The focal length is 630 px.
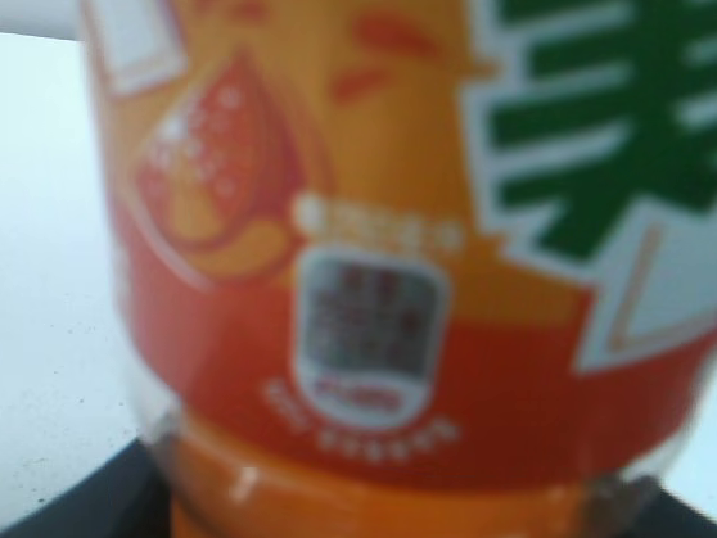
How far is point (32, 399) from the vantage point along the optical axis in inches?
6.81

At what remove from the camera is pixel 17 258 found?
21.7 centimetres

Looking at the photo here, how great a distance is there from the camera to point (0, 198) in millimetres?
243

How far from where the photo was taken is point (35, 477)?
6.11 inches

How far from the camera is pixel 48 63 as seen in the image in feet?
1.13

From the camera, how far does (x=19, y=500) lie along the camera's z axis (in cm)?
15.0

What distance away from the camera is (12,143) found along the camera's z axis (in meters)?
0.28

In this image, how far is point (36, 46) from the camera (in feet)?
1.17

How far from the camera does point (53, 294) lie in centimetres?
20.7
